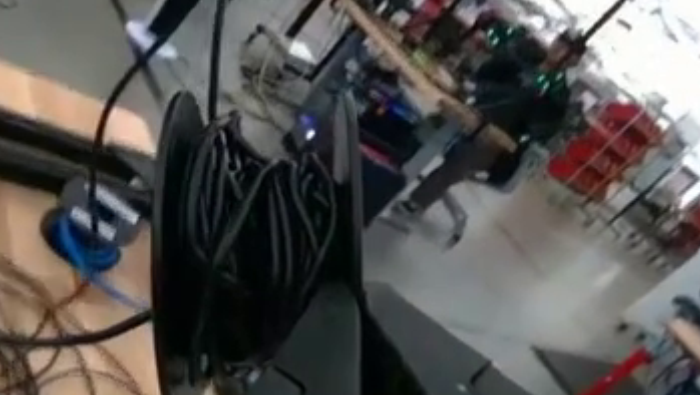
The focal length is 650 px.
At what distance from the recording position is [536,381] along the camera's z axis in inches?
130.39

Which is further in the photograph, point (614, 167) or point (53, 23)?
point (614, 167)

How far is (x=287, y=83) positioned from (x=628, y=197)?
282.4 cm

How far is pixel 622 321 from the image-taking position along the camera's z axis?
5070mm

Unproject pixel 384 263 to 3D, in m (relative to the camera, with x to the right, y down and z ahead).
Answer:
(0.154, 0.318, 3.142)

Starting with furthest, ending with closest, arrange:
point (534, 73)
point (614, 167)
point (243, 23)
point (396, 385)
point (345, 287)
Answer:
point (614, 167) > point (243, 23) > point (534, 73) > point (345, 287) > point (396, 385)

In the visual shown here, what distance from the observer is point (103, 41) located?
113.42 inches

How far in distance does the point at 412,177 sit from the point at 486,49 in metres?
0.88

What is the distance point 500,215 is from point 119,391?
5144mm

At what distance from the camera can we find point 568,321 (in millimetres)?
4479

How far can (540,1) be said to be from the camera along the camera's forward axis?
3768 mm

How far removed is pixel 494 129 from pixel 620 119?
2035 millimetres

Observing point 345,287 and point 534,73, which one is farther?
point 534,73

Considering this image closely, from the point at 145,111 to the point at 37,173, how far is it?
2243mm

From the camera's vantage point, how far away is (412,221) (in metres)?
3.83

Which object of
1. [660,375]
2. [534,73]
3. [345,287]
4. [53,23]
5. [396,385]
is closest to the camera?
[396,385]

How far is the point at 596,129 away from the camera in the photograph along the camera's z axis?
4999 mm

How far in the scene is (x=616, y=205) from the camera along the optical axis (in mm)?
5098

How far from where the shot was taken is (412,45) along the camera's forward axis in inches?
144.26

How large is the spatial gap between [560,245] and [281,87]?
272.5cm

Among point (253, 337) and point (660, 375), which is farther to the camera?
point (660, 375)

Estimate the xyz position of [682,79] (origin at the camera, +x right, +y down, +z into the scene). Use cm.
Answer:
(232.2, -83.1, 476.1)

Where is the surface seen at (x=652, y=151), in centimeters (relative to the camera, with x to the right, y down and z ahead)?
(220.7, -33.8, 496.0)
